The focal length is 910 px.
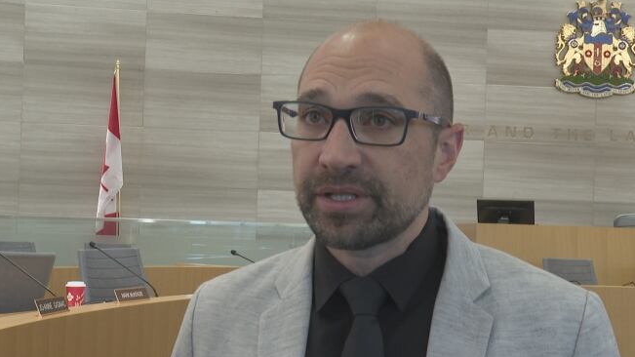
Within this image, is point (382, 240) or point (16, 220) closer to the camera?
point (382, 240)

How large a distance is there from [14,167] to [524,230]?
5868 mm

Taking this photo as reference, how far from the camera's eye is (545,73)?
11.1 m

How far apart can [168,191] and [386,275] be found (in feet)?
30.9

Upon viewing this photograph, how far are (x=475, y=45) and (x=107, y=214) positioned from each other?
187 inches

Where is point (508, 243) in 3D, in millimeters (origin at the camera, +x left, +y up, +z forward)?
(-1528, -518, 7299)

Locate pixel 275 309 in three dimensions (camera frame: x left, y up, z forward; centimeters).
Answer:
(6, -19, 130)

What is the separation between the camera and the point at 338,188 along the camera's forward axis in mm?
1238

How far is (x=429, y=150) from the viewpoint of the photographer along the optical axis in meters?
1.29

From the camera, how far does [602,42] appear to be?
1110 centimetres

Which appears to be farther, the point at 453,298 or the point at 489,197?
the point at 489,197

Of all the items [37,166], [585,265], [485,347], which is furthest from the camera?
[37,166]

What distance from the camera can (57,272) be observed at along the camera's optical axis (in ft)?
23.0

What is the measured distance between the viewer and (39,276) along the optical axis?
4.78 metres

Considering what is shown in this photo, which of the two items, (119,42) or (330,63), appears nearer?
(330,63)

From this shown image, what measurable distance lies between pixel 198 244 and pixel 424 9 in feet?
14.2

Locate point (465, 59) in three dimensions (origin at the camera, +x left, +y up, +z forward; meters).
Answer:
(-1.78, 1.43, 11.02)

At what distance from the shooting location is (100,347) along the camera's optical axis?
3.77 meters

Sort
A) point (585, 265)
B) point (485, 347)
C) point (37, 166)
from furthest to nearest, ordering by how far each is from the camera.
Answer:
point (37, 166), point (585, 265), point (485, 347)

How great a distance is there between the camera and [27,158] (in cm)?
1028

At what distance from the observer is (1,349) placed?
10.8 ft

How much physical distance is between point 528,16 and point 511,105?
1.11 meters

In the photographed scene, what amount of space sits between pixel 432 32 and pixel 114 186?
4.15m
